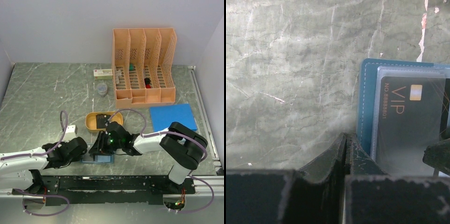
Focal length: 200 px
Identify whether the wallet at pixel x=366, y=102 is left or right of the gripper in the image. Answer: Right.
